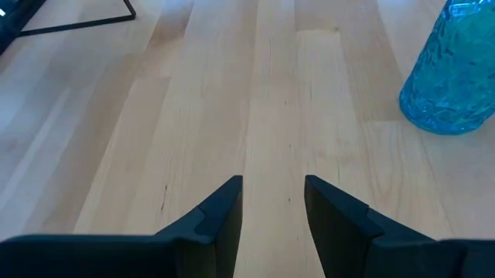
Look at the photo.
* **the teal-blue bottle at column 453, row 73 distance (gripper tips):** 0.139 m.
